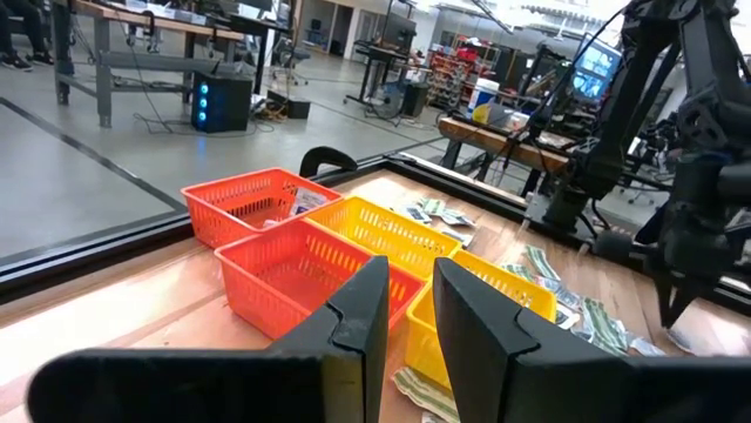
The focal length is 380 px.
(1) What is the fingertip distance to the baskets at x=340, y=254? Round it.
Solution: 0.28 m
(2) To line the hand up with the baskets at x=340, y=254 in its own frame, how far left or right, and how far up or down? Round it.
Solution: left by 0.05 m, down by 0.11 m
